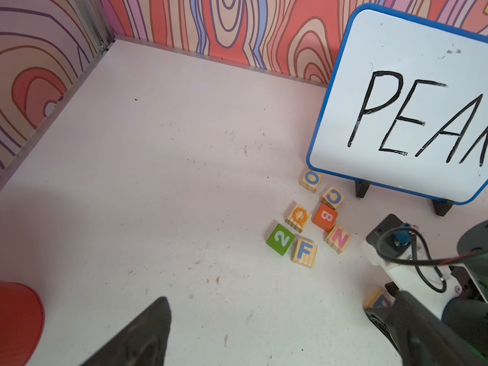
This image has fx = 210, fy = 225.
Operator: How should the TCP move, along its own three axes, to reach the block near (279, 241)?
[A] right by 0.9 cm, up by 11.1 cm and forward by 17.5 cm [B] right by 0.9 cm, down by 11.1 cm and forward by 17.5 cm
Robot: [B]
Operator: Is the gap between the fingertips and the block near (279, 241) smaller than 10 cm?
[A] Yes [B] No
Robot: [B]
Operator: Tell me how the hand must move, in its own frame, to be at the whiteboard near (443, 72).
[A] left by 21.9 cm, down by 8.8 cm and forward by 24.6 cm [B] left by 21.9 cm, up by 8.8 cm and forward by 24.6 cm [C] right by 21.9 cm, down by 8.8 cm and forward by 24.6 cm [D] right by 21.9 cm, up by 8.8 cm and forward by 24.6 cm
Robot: [D]
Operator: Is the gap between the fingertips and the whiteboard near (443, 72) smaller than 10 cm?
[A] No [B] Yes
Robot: [A]
